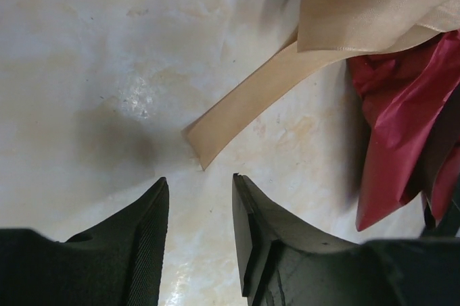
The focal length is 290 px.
Q1. left/right distance from the fingertips to the tan ribbon
I need it in mm. No need to be exact. Write numbers in words.
A1. Right sixty-five millimetres

Q2. Project the fingertip-to-tan ribbon vector onto the approach axis: how long is it, in mm? No need to be exact. Write numbers in words.
A2. Thirty-seven millimetres

